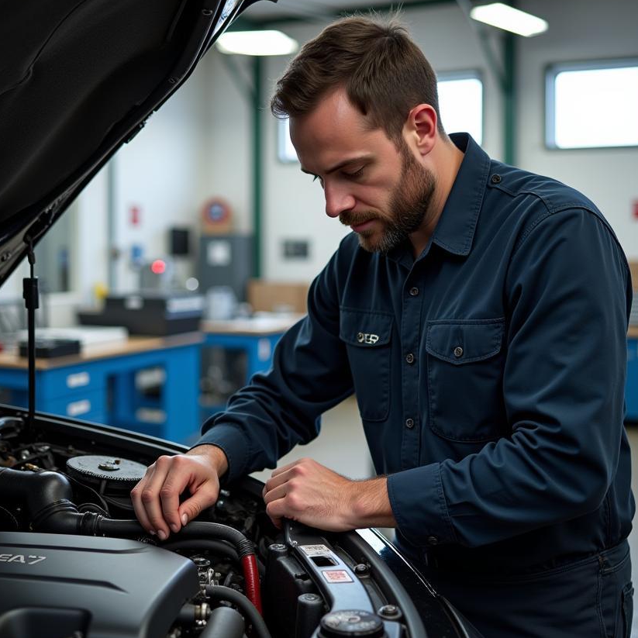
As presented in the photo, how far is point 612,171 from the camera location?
6789 mm

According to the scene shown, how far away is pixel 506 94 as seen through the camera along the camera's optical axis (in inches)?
278

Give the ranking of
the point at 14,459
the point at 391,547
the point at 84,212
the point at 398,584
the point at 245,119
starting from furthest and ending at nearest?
the point at 245,119
the point at 84,212
the point at 14,459
the point at 391,547
the point at 398,584

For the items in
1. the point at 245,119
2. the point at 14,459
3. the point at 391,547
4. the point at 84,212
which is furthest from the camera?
the point at 245,119

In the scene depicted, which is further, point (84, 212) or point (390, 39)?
point (84, 212)

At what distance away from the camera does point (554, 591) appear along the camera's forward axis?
1.24 metres

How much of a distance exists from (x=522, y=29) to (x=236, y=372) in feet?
11.1

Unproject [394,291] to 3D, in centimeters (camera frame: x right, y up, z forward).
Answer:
(13, 5, 145)

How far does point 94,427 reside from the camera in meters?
1.62

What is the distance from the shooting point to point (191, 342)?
508 centimetres

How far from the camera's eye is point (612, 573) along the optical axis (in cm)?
127

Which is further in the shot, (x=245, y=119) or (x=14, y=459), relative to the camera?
(x=245, y=119)

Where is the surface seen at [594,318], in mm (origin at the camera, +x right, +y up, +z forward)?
(365, 1, 1104)

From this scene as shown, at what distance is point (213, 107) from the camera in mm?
8258

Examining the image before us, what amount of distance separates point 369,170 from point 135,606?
72 cm

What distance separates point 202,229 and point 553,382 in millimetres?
7298

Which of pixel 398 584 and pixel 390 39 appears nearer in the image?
pixel 398 584

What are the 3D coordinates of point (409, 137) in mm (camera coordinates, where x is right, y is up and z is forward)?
(141, 281, 1307)

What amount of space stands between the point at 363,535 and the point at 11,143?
79 centimetres

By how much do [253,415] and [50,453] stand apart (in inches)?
14.7

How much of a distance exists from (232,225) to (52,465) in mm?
6828

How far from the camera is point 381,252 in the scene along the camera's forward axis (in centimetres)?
142

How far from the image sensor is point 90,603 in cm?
88
